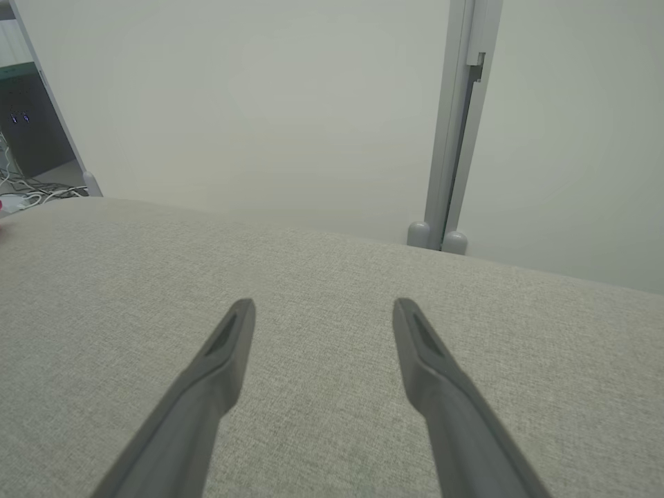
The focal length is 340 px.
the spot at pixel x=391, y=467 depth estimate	14.9 centimeters.
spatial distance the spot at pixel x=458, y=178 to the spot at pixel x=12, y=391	58.2 centimeters.
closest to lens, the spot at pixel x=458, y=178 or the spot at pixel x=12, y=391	The spot at pixel x=12, y=391.
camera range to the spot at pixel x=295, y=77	60.4 centimeters.
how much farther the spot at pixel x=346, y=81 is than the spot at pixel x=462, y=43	8.5 centimeters.
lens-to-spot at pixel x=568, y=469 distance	14.8 centimeters.
